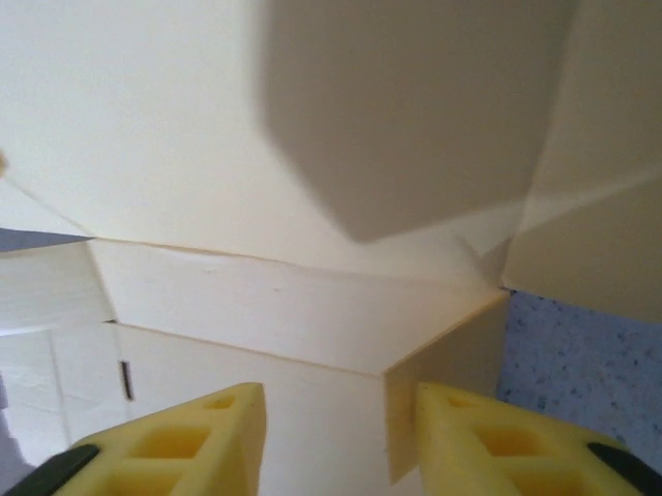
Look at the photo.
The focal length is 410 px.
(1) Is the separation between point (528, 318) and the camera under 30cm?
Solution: yes
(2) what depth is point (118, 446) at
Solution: Depth: 6.4cm.
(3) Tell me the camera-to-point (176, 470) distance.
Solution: Estimated at 5.9cm.
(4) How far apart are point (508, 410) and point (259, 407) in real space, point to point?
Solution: The distance is about 5.2cm.
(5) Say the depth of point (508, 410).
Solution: Around 7.4cm.
